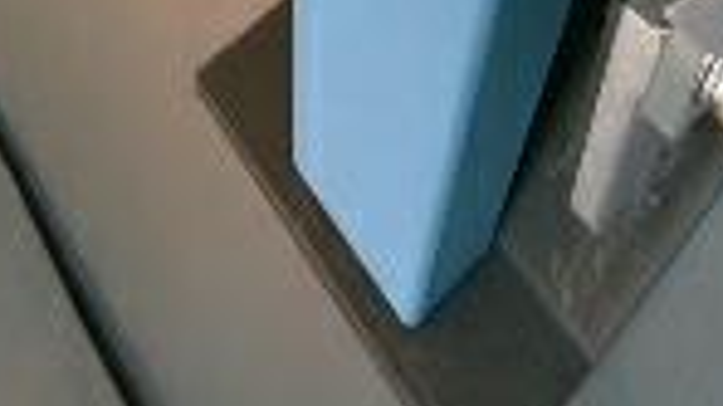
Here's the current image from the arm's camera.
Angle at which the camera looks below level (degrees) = 53
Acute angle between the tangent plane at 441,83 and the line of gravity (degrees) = 54
